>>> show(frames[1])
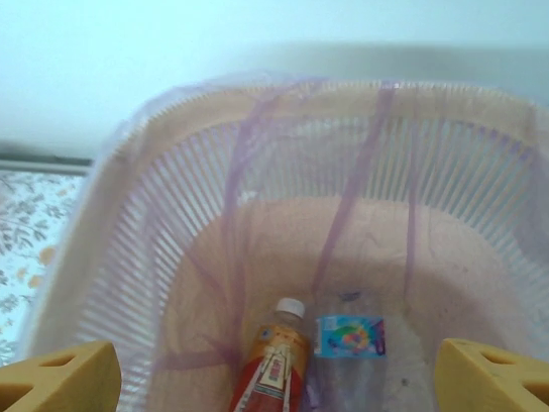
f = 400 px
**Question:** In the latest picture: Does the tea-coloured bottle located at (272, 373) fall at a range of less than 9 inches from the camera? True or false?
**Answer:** false

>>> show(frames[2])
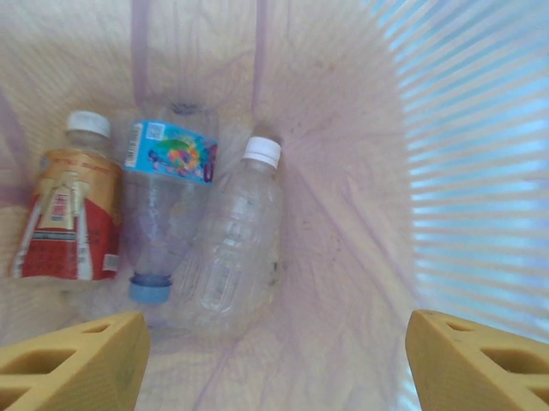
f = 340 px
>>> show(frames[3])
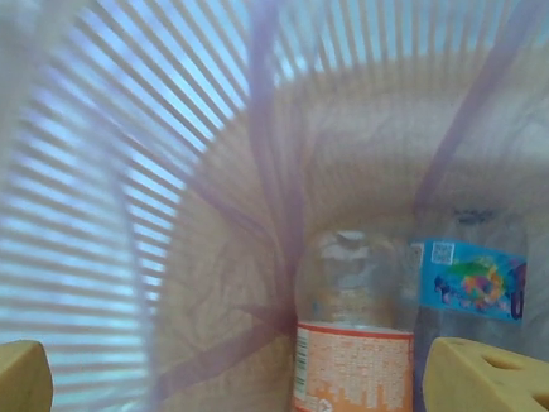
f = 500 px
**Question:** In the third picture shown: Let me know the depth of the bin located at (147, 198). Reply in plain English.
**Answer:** Roughly 6.1 inches from the viewpoint.

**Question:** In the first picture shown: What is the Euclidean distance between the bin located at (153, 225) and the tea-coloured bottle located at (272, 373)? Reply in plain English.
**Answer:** Close to 7.9 inches.

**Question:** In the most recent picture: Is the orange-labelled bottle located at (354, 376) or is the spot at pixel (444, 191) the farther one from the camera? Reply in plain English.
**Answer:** I'd go with the spot at pixel (444, 191).

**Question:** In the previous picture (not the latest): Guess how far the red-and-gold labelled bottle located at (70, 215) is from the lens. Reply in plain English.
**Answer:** It's 9.0 inches away.

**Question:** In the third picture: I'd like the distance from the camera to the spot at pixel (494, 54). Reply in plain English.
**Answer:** 7.0 inches, roughly.

